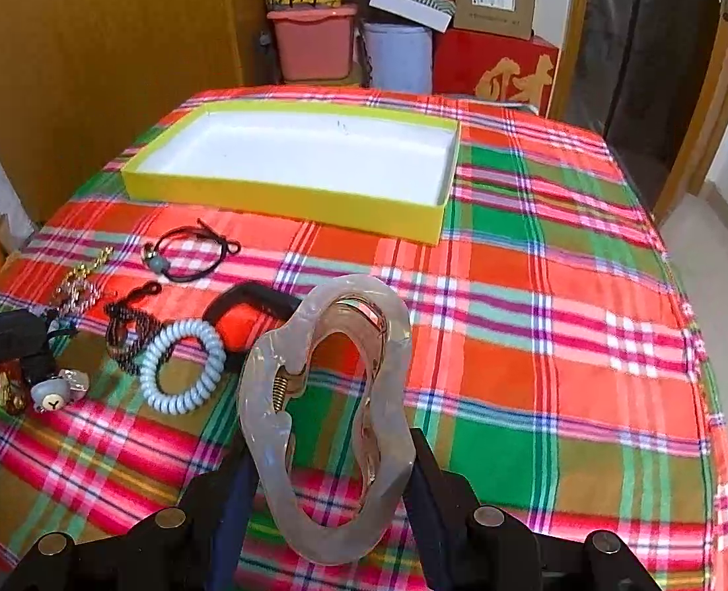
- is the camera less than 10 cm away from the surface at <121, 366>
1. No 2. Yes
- 1. No
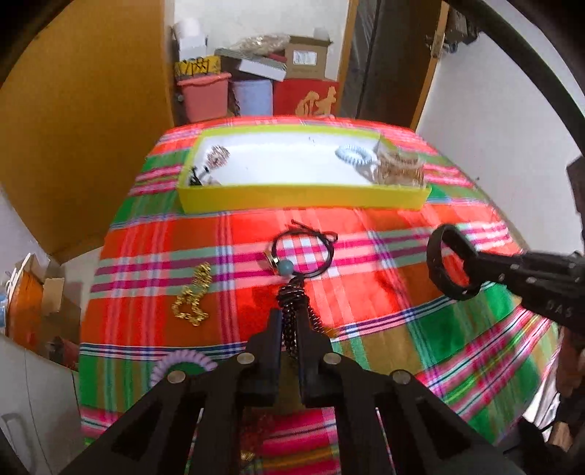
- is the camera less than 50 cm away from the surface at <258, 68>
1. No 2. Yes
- 1. No
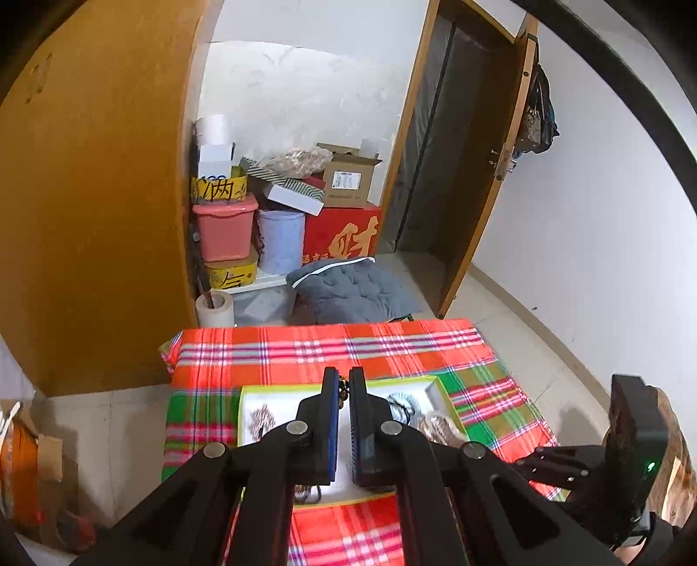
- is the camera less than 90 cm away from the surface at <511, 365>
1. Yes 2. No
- 2. No
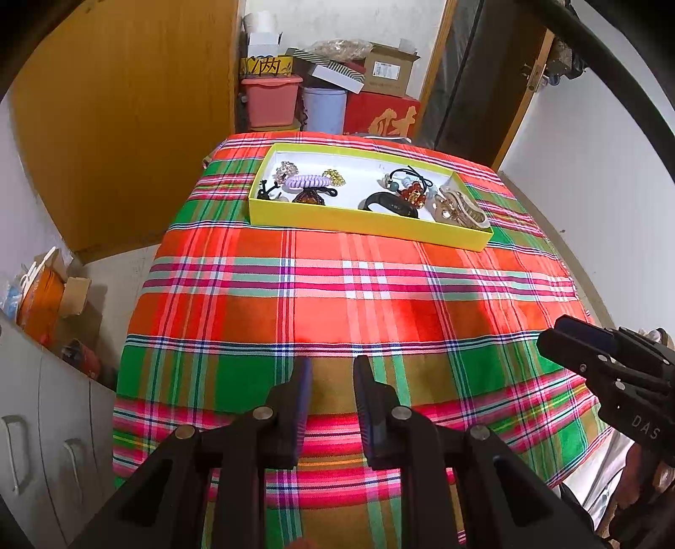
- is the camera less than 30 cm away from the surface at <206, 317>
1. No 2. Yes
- 2. Yes
